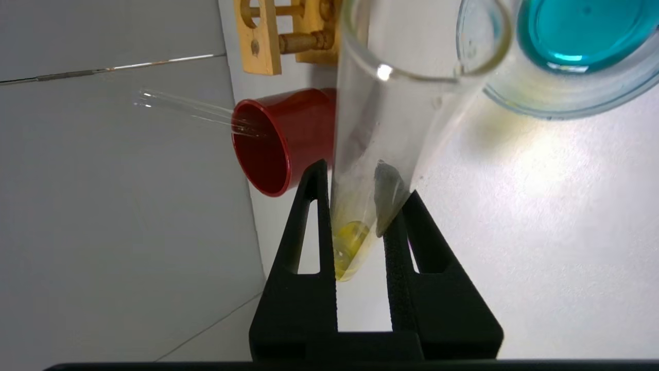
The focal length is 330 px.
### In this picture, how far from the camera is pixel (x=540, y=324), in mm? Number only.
242

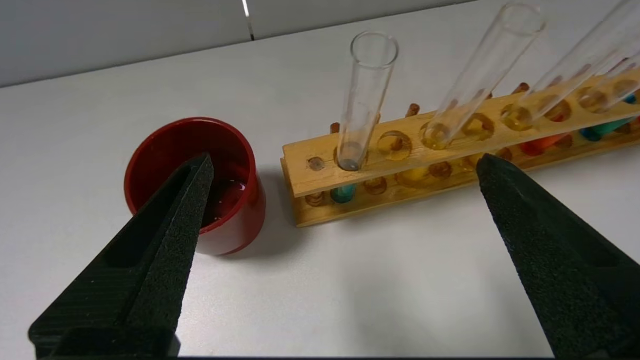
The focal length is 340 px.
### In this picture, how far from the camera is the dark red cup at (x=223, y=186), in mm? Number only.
293

